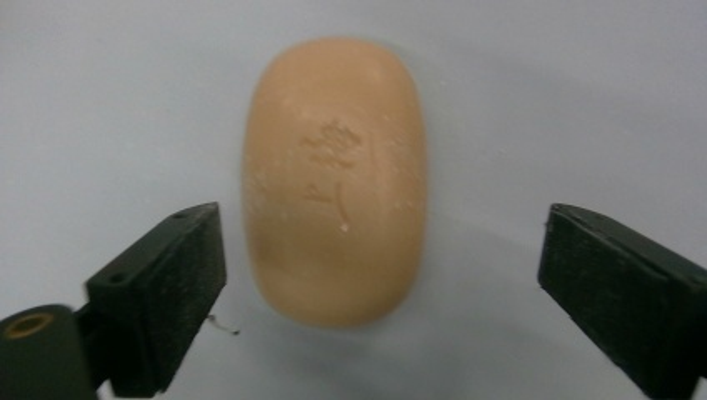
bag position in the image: bag not found
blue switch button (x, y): not in frame
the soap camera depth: 10 cm
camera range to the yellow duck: yellow duck not visible
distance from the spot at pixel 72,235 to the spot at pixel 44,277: 2 cm
